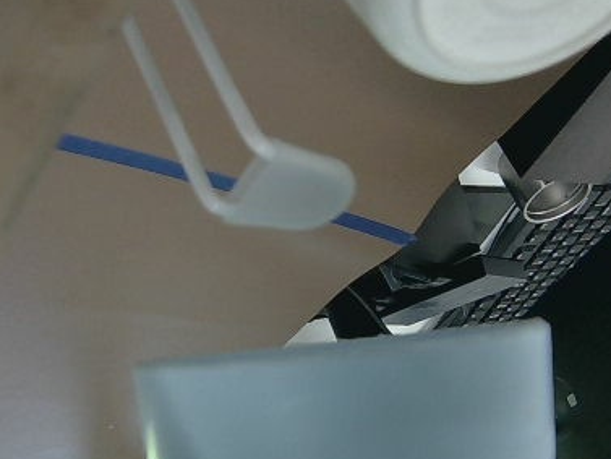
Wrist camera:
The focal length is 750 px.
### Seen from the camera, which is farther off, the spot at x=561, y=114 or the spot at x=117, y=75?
The spot at x=561, y=114

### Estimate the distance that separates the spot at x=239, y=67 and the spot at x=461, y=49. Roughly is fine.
211 mm

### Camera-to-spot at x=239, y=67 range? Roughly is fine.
323 mm

